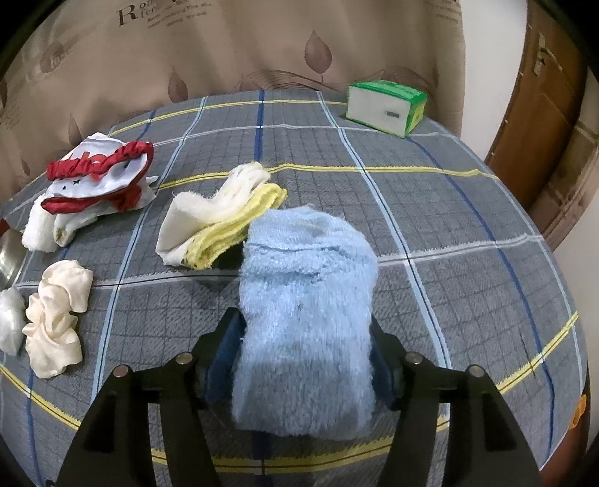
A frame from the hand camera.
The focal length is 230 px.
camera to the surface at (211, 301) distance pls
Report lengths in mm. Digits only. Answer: 127
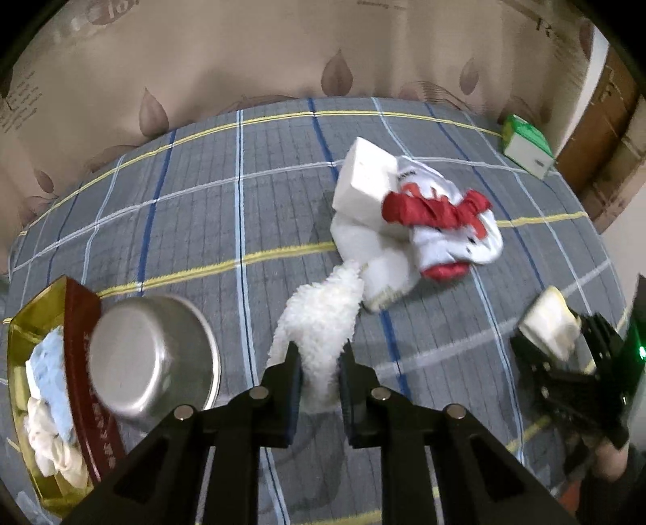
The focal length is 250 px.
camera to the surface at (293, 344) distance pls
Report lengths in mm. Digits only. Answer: 111
